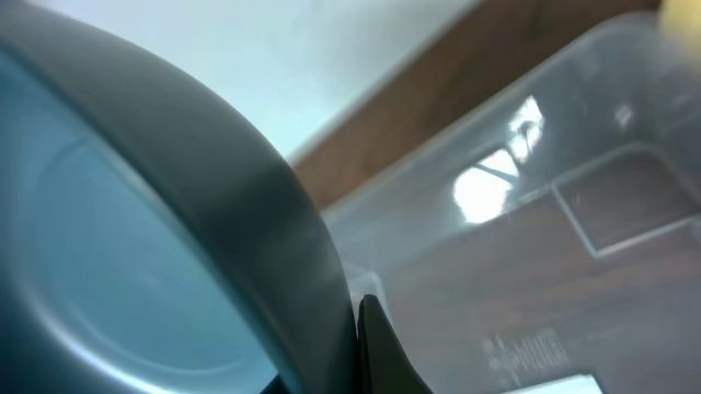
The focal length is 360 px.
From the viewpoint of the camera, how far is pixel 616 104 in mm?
233

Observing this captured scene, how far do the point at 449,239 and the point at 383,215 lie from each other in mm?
101

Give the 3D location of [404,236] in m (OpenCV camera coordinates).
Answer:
(0.053, 0.038, 0.328)

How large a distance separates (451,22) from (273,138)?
0.279m

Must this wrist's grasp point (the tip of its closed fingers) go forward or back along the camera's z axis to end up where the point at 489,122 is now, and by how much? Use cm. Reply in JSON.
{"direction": "forward", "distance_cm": 13.4}

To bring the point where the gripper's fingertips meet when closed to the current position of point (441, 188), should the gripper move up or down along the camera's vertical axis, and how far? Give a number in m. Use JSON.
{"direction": "up", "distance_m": 0.040}

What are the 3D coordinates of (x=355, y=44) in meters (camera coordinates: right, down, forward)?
(0.009, -0.170, 0.399)

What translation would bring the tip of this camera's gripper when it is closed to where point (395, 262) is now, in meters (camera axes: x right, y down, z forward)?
(0.052, 0.036, 0.284)

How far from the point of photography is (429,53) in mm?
447

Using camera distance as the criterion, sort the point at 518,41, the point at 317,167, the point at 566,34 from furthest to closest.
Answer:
the point at 317,167 > the point at 518,41 > the point at 566,34

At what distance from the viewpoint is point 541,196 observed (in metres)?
0.312

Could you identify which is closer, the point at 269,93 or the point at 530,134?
the point at 530,134

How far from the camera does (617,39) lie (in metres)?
0.189

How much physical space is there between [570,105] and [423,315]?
0.235 m

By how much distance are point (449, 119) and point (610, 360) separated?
0.867 feet

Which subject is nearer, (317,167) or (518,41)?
(518,41)

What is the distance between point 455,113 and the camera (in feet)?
1.313

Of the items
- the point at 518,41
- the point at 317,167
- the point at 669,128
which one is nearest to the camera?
the point at 669,128

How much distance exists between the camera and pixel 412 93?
45.1 centimetres

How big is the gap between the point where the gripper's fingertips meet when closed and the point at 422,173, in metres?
0.185

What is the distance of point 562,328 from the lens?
10.85 inches

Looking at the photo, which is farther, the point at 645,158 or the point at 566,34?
the point at 566,34

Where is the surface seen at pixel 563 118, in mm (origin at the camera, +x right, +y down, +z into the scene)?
(143, -51, 233)

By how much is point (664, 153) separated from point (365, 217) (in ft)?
0.749

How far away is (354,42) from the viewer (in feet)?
1.299

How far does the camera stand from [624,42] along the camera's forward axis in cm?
18.9

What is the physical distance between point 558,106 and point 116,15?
376 mm
